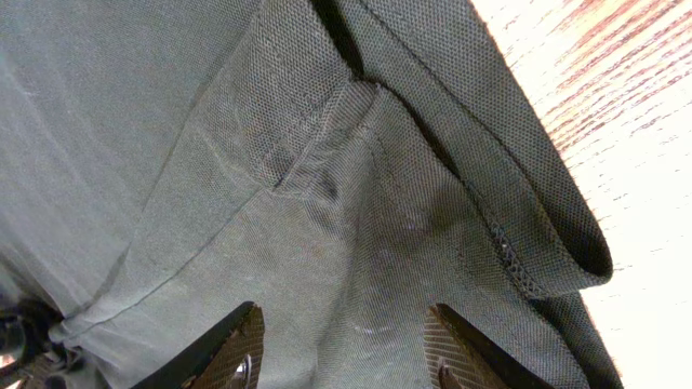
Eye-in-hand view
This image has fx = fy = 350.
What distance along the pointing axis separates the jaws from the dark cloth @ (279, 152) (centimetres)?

4.8 centimetres

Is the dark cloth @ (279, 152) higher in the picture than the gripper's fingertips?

Yes

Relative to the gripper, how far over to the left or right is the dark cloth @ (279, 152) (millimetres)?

Left 23 millimetres

